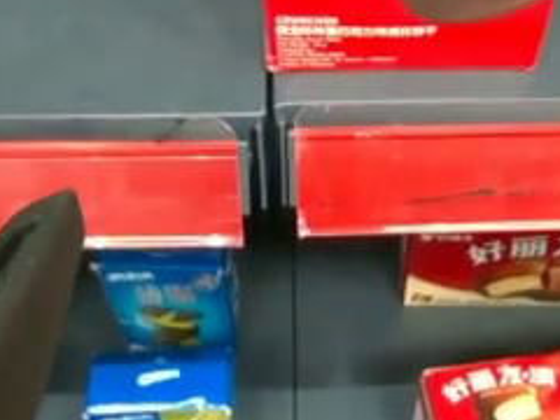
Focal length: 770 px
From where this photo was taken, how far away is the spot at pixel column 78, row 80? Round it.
roughly 29 cm
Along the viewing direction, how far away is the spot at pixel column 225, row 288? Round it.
roughly 58 cm
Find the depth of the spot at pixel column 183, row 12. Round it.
roughly 31 cm
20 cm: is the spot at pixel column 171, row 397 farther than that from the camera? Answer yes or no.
yes
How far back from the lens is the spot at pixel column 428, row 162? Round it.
roughly 28 cm
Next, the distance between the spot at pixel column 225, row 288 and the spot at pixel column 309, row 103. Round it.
roughly 32 cm
